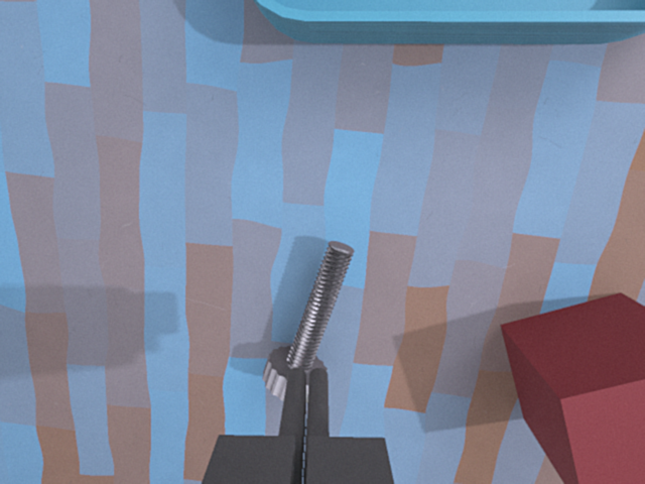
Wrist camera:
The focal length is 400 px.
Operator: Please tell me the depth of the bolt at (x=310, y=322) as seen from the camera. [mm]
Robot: Roughly 172 millimetres.
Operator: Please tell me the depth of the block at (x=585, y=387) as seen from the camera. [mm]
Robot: Roughly 136 millimetres.
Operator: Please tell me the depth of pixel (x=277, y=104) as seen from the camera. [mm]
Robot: Roughly 167 millimetres.
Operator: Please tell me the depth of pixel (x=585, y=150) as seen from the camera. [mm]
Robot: Roughly 165 millimetres.
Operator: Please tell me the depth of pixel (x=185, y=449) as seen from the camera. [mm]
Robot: Roughly 217 millimetres.
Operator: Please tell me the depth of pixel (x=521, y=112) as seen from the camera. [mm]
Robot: Roughly 163 millimetres.
